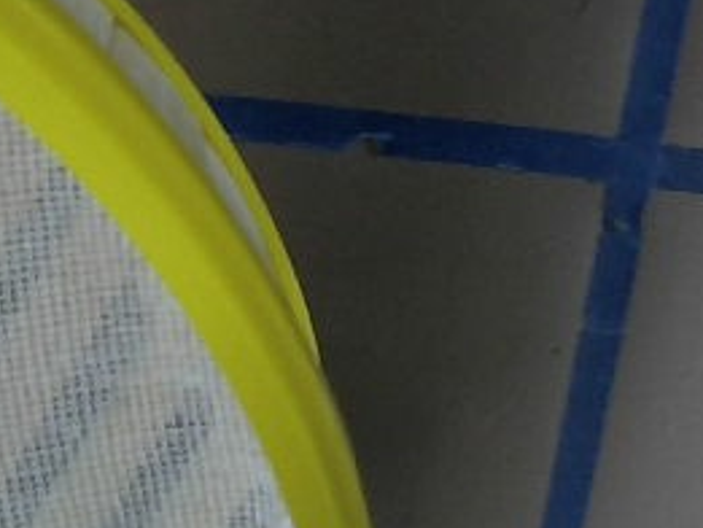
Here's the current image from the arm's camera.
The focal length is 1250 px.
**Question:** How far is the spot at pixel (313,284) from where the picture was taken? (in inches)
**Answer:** 11.2 in, roughly.

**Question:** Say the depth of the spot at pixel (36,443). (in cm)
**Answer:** It's about 16.0 cm away.

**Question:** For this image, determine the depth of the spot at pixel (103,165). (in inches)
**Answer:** Somewhere near 4.7 in.

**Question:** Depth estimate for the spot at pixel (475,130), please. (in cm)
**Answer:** The spot at pixel (475,130) sits about 27.8 cm away.

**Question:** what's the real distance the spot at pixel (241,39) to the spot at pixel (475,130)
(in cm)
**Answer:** They're about 5.5 cm apart.

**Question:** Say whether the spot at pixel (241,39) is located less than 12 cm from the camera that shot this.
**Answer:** No

